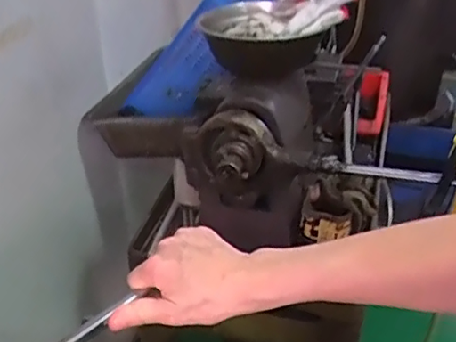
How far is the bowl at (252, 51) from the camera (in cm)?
83.9
